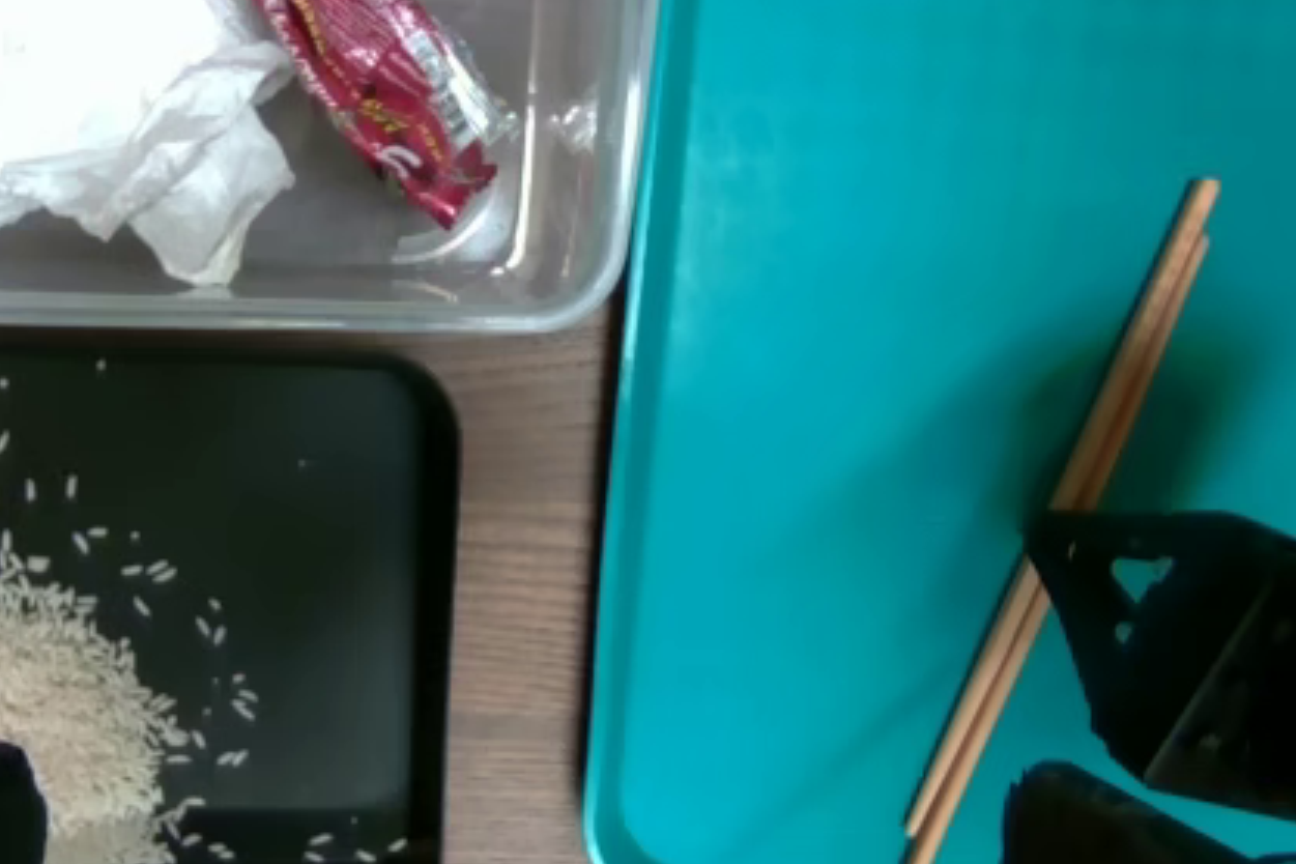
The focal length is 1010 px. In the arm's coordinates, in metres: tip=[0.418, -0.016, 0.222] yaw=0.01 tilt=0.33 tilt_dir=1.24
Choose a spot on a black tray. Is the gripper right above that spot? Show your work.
Black tray: pixel (265, 458)
Going straight down, the gripper lands at: (441, 450)
Error right in the image ≈ -0.054 m
Error up in the image ≈ -0.002 m
Image right, in the arm's axes = (cos(yaw), sin(yaw)) = (cos(0.01), sin(0.01)) = (1.000, 0.010)
Image up, in the arm's axes = (-sin(yaw), cos(yaw)) = (-0.010, 1.000)
Move = error right × image right + error up × image up = -0.054 × (1.000, 0.010) + (-0.002) × (-0.010, 1.000) = (-0.054, -0.003) m
Target = tip + move = (0.418, -0.016) + (-0.054, -0.003) = (0.364, -0.019) m
Length of the move = √((-0.054)² + (-0.003)²) = 0.054 m
Lined up (within 0.02 m)? 0.054 ≥ 0.02, so no
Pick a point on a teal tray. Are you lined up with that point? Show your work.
Teal tray: pixel (971, 57)
Going straight down, the gripper lands at: (441, 450)
Error right in the image ≈ 0.164 m
Error up in the image ≈ 0.124 m
Image right, in the arm's axes = (cos(yaw), sin(yaw)) = (cos(0.01), sin(0.01)) = (1.000, 0.010)
Image up, in the arm's axes = (-sin(yaw), cos(yaw)) = (-0.010, 1.000)
Move = error right × image right + error up × image up = 0.164 × (1.000, 0.010) + 0.124 × (-0.010, 1.000) = (0.163, 0.126) m
Target = tip + move = (0.418, -0.016) + (0.163, 0.126) = (0.581, 0.110) m
Length of the move = √(0.163² + 0.126²) = 0.206 m
Lined up (within 0.02 m)? 0.206 ≥ 0.02, so no
